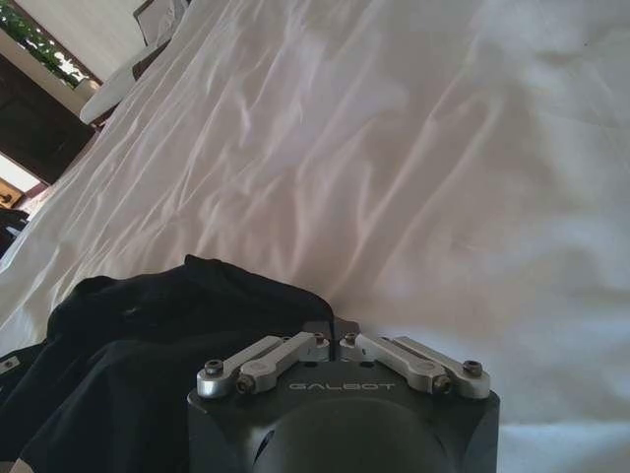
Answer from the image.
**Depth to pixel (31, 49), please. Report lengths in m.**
4.431 meters

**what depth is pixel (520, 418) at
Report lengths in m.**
0.149 meters

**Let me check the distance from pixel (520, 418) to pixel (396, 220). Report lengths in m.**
0.128 meters

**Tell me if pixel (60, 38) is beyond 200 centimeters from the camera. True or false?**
true

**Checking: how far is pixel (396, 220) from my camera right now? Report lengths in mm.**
243 millimeters

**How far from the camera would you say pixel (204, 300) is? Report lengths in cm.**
29.6 centimeters

